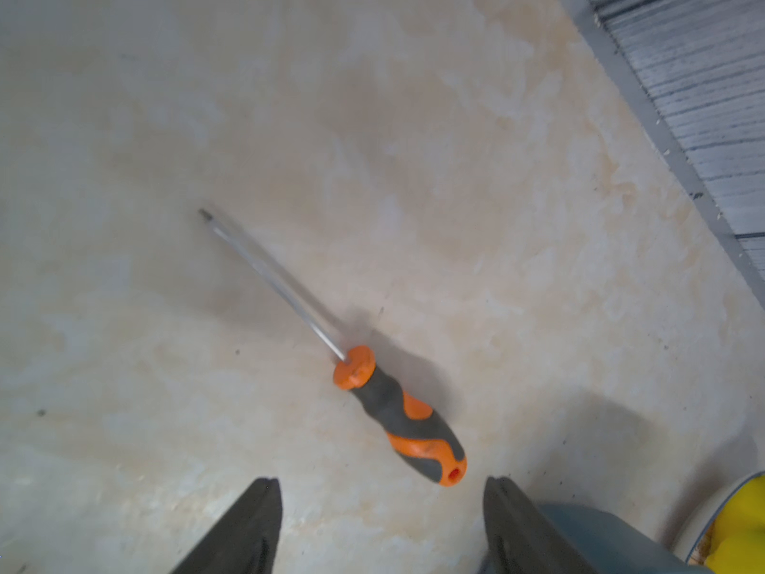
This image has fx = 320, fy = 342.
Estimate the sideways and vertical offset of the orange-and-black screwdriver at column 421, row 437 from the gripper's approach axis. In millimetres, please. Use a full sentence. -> The gripper should go 21 mm to the right and 20 mm down.
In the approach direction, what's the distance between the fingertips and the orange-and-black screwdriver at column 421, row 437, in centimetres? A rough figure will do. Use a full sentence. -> Along where the gripper points, the separation between its tips and the orange-and-black screwdriver at column 421, row 437 is 3 cm.
